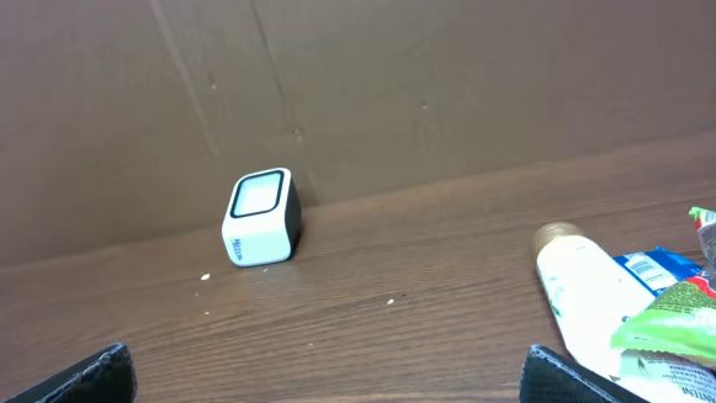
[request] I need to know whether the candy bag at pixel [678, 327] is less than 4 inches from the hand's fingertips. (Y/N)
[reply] N
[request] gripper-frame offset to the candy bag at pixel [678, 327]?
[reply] right by 7.6 inches, down by 2.8 inches and forward by 4.0 inches
